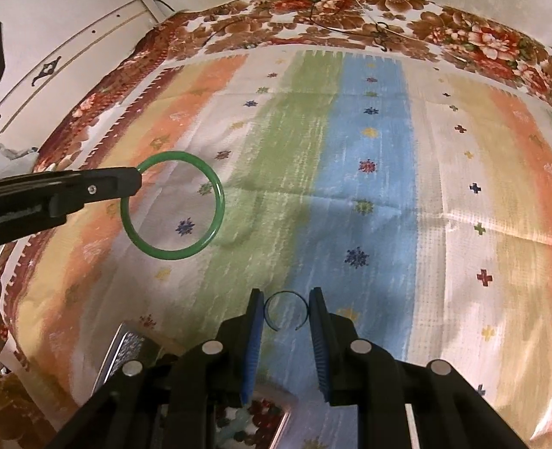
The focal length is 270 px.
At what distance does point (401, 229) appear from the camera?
247 mm

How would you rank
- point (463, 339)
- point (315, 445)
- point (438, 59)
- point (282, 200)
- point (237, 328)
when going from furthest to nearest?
point (438, 59) → point (282, 200) → point (463, 339) → point (315, 445) → point (237, 328)

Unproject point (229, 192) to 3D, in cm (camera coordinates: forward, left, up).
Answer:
(31.2, 5.5, 3.8)

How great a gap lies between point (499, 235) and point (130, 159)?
0.545 meters

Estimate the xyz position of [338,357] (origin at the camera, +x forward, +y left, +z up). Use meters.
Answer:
(0.074, -0.019, -0.042)

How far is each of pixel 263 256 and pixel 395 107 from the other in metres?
0.305

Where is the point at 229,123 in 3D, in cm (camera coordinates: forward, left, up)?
(38.6, 7.3, 15.6)

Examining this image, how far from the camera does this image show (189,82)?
1.672 ft

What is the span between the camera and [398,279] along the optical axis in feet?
0.728

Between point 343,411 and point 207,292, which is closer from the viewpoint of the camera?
point 343,411

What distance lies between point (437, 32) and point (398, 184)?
2.093 feet

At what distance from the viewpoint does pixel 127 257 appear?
0.283 metres

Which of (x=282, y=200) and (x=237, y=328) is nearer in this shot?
(x=237, y=328)

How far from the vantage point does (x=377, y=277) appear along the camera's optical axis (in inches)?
8.97

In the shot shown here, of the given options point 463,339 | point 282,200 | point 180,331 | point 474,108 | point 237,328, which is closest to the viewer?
point 237,328

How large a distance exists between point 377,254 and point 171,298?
0.212m

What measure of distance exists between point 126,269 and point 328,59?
0.524m

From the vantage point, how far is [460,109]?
1.100ft

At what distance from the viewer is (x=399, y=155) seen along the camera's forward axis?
0.298 meters

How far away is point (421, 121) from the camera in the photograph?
1.074 feet

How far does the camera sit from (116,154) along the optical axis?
0.417 meters

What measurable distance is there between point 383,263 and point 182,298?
20.1 centimetres

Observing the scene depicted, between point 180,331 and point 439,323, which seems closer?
point 439,323
